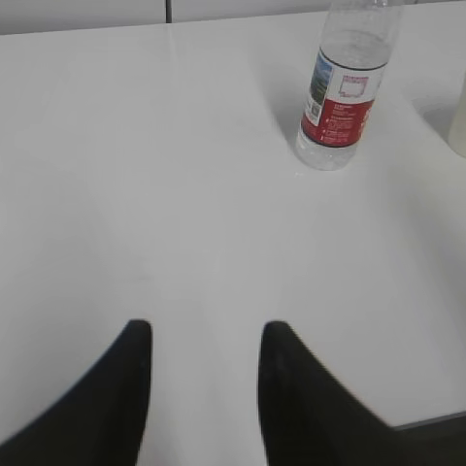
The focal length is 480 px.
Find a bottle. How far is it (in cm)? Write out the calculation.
Pixel: (359, 34)
Edges: (313, 73), (377, 88)
Size in the image = sqrt((377 - 313)**2 + (88 - 73)**2) = 66 px
Physical size ~ 5.6 cm
Depth = focal length * physical size / size in the image = 480 * 5.6 / 66 = 40.7 cm
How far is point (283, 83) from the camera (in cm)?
58.8
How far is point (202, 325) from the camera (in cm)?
37.1
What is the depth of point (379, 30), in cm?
38.1
